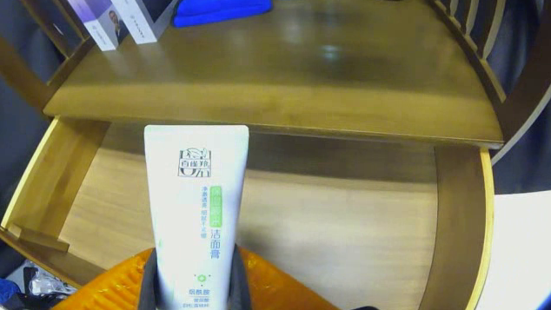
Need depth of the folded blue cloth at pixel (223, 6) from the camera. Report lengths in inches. 12.8 in
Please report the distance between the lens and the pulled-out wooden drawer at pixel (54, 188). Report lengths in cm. 30.7 cm
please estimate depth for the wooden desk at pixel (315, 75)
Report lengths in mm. 264 mm
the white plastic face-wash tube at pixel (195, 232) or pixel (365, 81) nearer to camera The white plastic face-wash tube at pixel (195, 232)
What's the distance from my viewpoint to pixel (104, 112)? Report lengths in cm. 27.1 cm
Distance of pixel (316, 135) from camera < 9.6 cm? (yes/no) No
